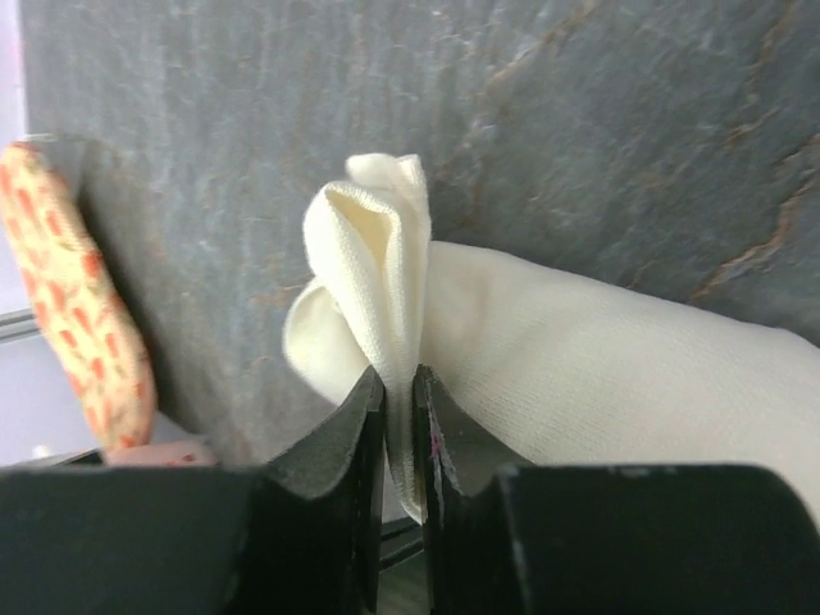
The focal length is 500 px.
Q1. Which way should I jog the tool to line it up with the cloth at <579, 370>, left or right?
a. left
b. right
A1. b

